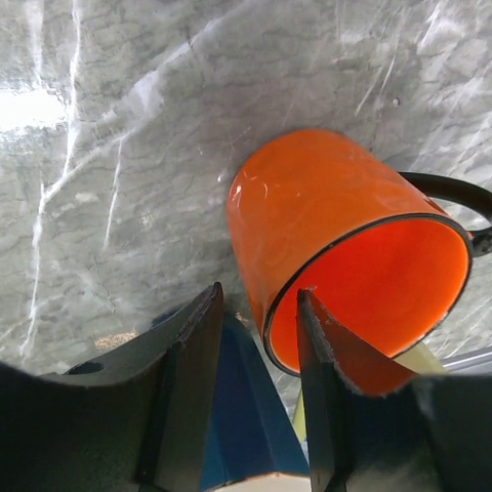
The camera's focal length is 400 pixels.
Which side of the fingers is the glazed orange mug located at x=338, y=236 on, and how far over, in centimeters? right by 2.6
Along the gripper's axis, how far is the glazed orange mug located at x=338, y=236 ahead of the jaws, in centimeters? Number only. 0.5
